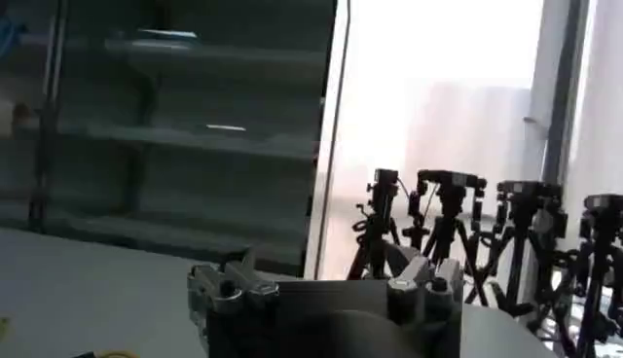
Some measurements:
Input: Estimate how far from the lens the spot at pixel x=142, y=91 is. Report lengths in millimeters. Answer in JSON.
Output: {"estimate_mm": 1533}
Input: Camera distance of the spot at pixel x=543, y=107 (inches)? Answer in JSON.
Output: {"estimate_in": 62.1}
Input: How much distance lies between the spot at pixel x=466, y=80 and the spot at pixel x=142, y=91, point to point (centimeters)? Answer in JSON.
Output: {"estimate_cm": 159.1}
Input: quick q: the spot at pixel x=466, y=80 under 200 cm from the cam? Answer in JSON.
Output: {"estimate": true}
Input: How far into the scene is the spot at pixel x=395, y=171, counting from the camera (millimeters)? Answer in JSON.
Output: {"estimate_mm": 1109}
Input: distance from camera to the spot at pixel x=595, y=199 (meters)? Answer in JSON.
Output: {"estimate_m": 1.165}
